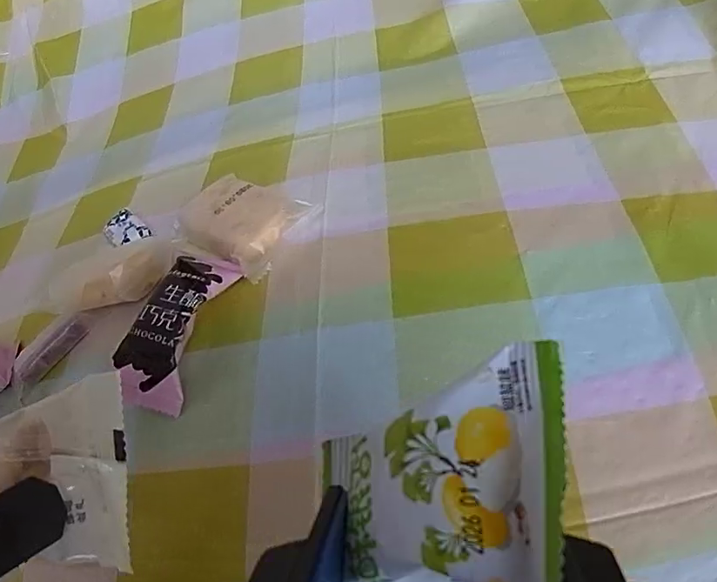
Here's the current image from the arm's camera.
Quick one: the point at column 716, row 278 nearer the lens than the green-and-white lemon packet @ column 465, row 483? (yes/no)
no
Less than 60 millimetres from the camera: is that where the point at column 105, row 385 is? (yes/no)
no
Is the point at column 56, row 304 nearer the camera than the point at column 51, row 189 is? (yes/no)
yes
What's the camera-distance offset of the point at column 45, row 16 beyond the point at column 360, row 447? A rough figure will do. Say it as you would aloud.
three hundred twenty-five millimetres
How far is the point at column 56, row 304 located from the green-and-white lemon packet @ column 465, row 483? A rough figure will do. Say it as you would aloud.
two hundred forty-one millimetres
